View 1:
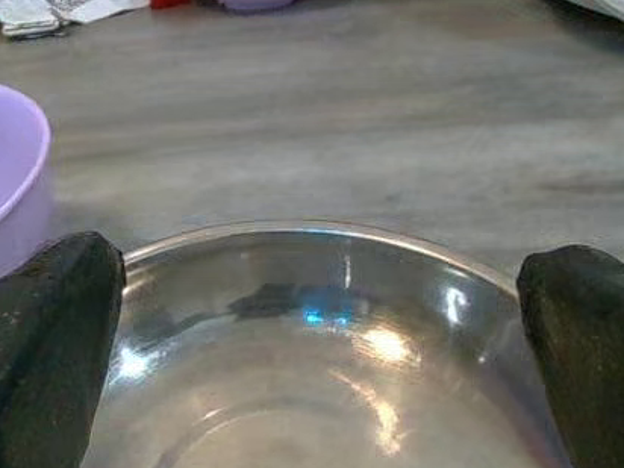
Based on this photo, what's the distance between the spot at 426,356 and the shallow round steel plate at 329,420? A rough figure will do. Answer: 31 millimeters
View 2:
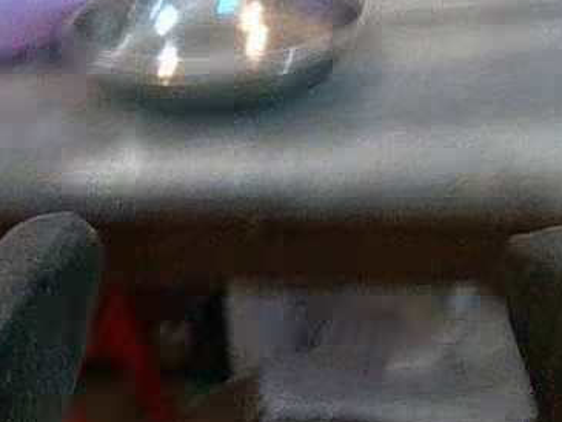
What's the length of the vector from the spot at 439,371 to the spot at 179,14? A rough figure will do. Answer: 559 millimeters
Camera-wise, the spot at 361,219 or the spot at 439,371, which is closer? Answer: the spot at 361,219
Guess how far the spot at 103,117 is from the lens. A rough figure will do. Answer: 278 millimeters
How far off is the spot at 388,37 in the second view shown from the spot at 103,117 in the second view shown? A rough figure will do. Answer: 163 millimeters
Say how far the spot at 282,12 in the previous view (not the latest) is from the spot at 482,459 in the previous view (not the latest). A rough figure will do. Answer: 378 millimeters
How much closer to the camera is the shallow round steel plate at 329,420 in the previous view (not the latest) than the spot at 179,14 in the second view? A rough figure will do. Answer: 193 millimeters
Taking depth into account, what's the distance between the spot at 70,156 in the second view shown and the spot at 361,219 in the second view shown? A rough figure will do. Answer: 122 millimeters
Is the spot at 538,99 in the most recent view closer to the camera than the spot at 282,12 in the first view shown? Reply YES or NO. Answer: YES
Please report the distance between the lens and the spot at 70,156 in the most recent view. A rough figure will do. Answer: 252 millimeters
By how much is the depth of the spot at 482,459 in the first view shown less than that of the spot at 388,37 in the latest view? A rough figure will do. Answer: 198 millimeters
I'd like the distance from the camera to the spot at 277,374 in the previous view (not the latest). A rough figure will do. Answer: 169 millimeters
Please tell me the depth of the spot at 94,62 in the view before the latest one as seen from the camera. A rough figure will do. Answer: 387 millimeters
